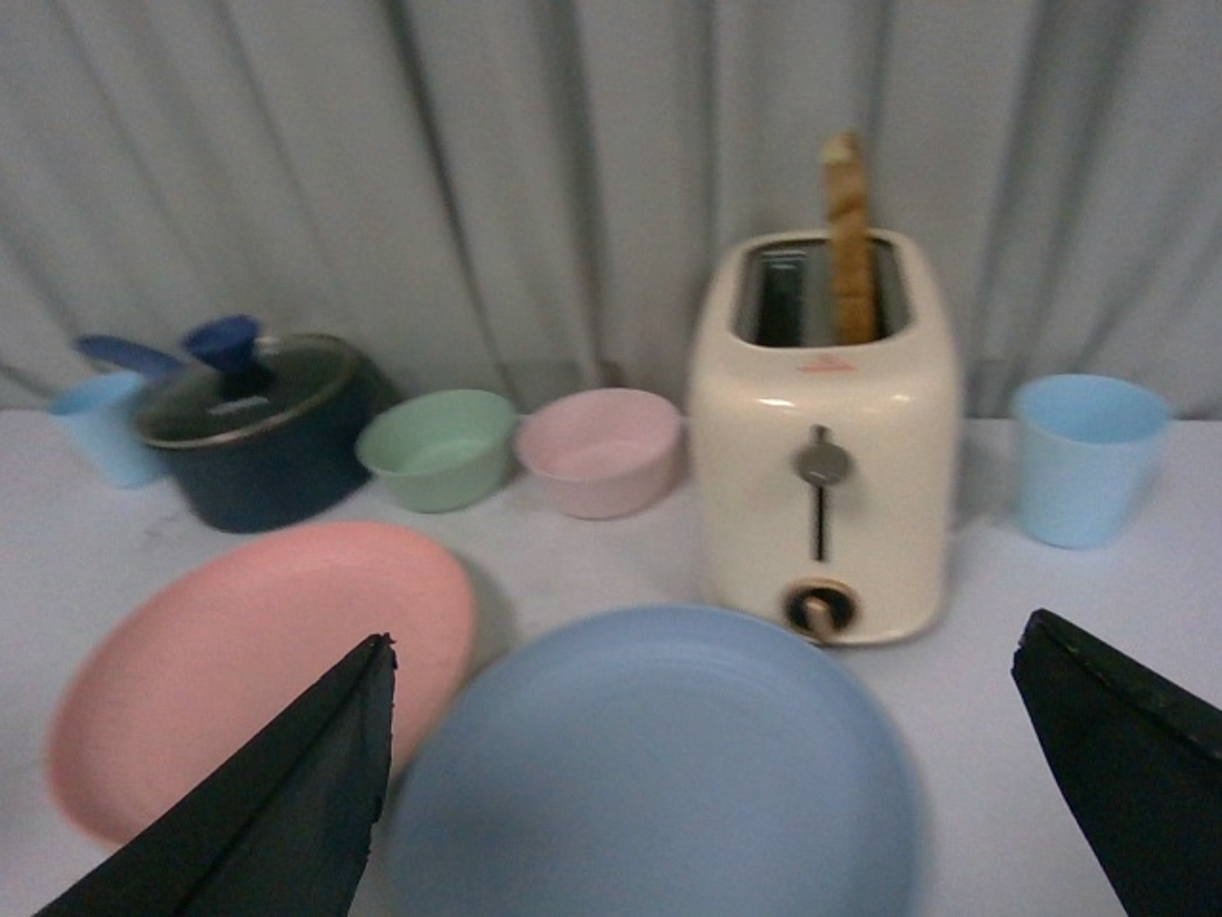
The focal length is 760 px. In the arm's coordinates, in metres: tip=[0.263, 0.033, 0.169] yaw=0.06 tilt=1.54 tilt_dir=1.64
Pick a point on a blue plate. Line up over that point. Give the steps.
Blue plate: at (661, 763)
Where the gripper would land: below the image
Gap right in the image: about -0.020 m
Gap up in the image: about 0.164 m
Image right, in the arm's axes = (cos(yaw), sin(yaw)) = (cos(0.06), sin(0.06)) = (0.998, 0.060)
Image up, in the arm's axes = (-sin(yaw), cos(yaw)) = (-0.060, 0.998)
Move = gap right * image right + gap up * image up = -0.020 * (0.998, 0.060) + 0.164 * (-0.060, 0.998) = (-0.030, 0.162) m
Goal = tip + move = (0.263, 0.033) + (-0.030, 0.162) = (0.233, 0.195) m
Distance to move = sqrt((-0.030)^2 + 0.162^2) = 0.165 m
Lined up before the move (within 0.02 m)? 0.165 >= 0.02, so no
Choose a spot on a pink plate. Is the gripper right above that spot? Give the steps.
Pink plate: at (266, 639)
Where the gripper would land: below the image
Gap right in the image: about -0.263 m
Gap up in the image: about 0.272 m
Image right, in the arm's axes = (cos(yaw), sin(yaw)) = (cos(0.06), sin(0.06)) = (0.998, 0.060)
Image up, in the arm's axes = (-sin(yaw), cos(yaw)) = (-0.060, 0.998)
Move = gap right * image right + gap up * image up = -0.263 * (0.998, 0.060) + 0.272 * (-0.060, 0.998) = (-0.279, 0.256) m
Goal = tip + move = (0.263, 0.033) + (-0.279, 0.256) = (-0.016, 0.289) m
Distance to move = sqrt((-0.279)^2 + 0.256^2) = 0.379 m
Lined up (within 0.02 m)? 0.379 >= 0.02, so no
